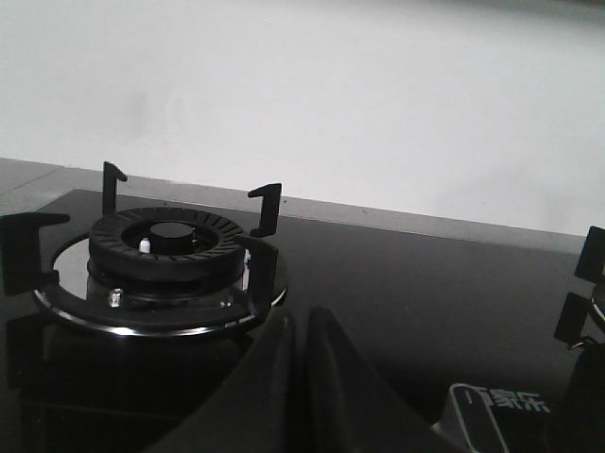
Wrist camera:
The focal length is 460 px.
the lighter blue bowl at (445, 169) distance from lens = not visible
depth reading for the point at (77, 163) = 23.2 inches
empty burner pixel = (161, 255)
